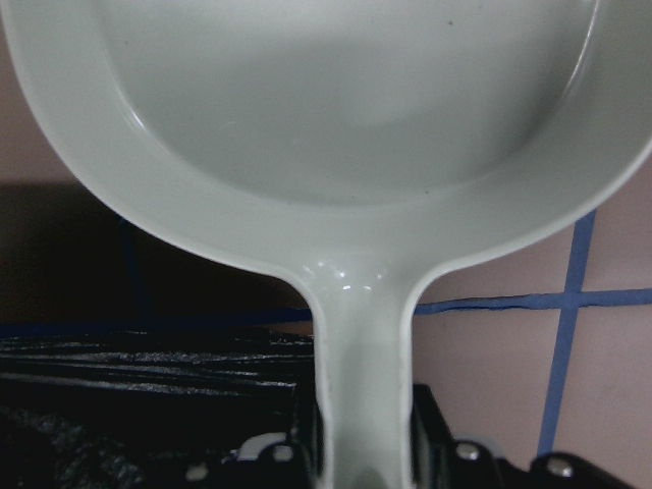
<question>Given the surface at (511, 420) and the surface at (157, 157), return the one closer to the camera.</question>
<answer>the surface at (157, 157)</answer>
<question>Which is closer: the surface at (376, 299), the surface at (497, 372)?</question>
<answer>the surface at (376, 299)</answer>
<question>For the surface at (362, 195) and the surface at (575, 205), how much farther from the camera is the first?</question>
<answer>5.4 cm</answer>
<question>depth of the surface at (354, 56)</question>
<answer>20.2 cm</answer>
